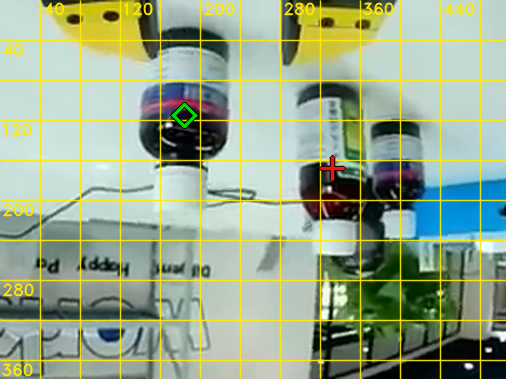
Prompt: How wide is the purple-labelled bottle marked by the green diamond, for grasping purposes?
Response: 1.8 inches

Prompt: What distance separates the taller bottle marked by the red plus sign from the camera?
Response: 8.9 inches

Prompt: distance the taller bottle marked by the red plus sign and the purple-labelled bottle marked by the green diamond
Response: 4.1 inches

